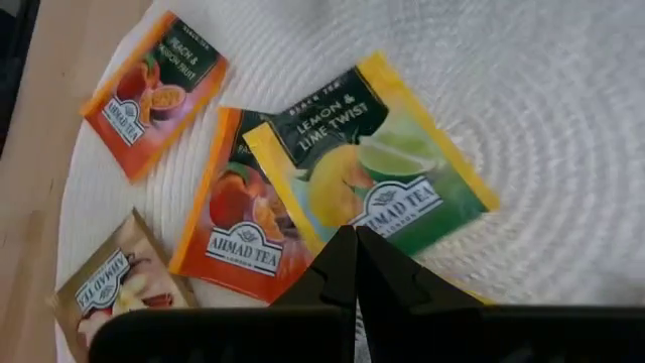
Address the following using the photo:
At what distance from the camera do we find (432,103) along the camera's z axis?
4.85 inches

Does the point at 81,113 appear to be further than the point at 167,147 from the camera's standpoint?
Yes

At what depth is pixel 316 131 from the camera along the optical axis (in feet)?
0.42

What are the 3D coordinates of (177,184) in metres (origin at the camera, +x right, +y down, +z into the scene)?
(-0.069, 0.001, 0.148)

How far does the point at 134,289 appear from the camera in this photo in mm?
139

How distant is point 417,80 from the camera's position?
0.13 meters

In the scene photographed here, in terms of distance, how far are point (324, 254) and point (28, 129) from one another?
21.8 centimetres

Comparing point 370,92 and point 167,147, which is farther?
point 167,147

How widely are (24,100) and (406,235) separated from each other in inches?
9.67

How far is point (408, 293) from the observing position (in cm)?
6.2

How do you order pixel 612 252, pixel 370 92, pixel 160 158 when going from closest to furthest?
1. pixel 612 252
2. pixel 370 92
3. pixel 160 158

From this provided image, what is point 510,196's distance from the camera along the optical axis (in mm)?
108

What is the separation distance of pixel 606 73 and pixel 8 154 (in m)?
0.30

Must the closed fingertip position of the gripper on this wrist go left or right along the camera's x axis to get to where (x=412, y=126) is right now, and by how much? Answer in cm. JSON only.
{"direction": "right", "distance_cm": 2.1}

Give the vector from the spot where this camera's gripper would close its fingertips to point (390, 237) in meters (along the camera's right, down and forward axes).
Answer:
(0.011, 0.000, 0.003)

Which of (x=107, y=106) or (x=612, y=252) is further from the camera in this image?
(x=107, y=106)

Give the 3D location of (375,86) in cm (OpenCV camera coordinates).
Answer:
(1.9, -3.8, 13.0)

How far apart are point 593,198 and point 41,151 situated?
0.26 m

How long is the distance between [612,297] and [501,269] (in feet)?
0.10

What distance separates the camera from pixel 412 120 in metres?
0.12

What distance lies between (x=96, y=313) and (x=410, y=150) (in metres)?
0.15

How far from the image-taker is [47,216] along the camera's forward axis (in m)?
0.17

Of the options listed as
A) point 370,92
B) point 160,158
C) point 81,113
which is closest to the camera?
point 370,92

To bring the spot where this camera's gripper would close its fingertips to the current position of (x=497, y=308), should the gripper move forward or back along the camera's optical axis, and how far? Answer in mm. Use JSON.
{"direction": "back", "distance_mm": 73}

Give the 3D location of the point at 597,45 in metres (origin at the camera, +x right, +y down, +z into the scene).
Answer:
(0.093, -0.047, 0.112)

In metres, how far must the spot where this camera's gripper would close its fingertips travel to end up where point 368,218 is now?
0.01

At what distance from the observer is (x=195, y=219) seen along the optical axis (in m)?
0.14
